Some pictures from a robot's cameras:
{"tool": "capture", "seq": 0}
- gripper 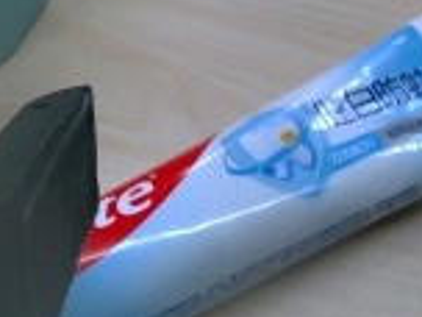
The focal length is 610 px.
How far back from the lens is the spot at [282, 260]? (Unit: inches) Roughly 6.3 inches.
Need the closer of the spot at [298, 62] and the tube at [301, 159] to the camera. The closer one is the tube at [301, 159].
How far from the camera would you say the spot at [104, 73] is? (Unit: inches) It's roughly 8.8 inches from the lens.
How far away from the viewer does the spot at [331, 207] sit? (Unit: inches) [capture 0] Around 6.3 inches.
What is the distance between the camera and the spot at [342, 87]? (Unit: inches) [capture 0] It's 7.0 inches away.
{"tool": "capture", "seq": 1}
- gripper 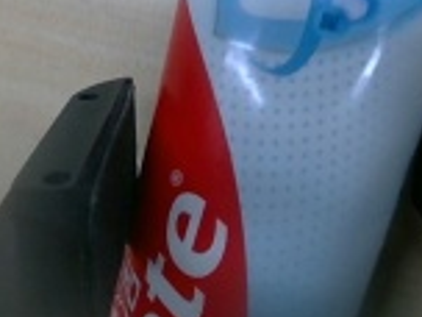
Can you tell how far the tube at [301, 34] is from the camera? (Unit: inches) I'd say 3.3 inches.
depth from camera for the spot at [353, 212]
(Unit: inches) That's 3.2 inches.
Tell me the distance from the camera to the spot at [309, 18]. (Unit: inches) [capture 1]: Roughly 3.3 inches from the viewpoint.
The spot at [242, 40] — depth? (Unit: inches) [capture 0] It's roughly 8.6 inches from the lens.
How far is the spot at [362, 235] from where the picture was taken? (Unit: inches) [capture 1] I'd say 3.0 inches.
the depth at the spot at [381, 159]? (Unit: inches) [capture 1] Somewhere near 3.2 inches.
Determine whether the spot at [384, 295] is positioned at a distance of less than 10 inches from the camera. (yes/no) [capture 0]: Yes.
